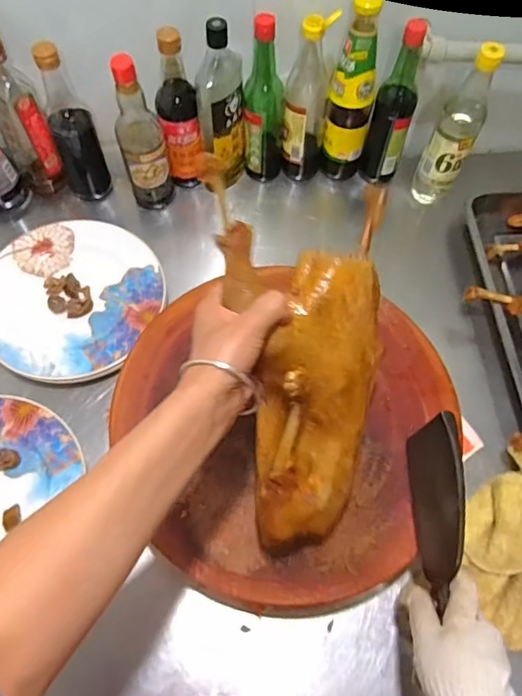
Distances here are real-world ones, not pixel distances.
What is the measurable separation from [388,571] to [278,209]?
708 mm

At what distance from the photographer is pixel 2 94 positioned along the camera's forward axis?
0.696 metres

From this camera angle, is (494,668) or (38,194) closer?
(494,668)

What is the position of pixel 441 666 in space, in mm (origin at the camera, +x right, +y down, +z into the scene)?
(149, 263, 424)

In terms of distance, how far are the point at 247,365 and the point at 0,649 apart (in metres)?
0.221

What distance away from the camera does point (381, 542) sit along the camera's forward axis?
0.551m

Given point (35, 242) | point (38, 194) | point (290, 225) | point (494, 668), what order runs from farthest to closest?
1. point (290, 225)
2. point (38, 194)
3. point (35, 242)
4. point (494, 668)

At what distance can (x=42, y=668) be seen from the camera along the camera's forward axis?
0.941 feet

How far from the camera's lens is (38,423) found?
65.4cm

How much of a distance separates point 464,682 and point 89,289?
63.3 cm

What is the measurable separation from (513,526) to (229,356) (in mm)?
431

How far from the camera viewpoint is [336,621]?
1.904 feet

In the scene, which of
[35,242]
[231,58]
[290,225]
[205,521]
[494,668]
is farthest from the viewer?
[290,225]

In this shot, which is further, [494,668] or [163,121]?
[163,121]

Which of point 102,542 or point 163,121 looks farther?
point 163,121

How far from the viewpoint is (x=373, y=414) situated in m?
0.620

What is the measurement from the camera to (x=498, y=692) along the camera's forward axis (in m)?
0.410

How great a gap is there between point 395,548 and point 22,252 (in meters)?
0.642

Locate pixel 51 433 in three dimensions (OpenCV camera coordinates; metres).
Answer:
(-0.264, 0.108, 0.647)

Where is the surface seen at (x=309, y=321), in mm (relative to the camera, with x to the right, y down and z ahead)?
(39, -21, 412)

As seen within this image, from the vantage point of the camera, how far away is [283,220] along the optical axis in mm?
1028

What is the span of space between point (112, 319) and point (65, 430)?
16.6 centimetres

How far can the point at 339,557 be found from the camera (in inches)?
21.31
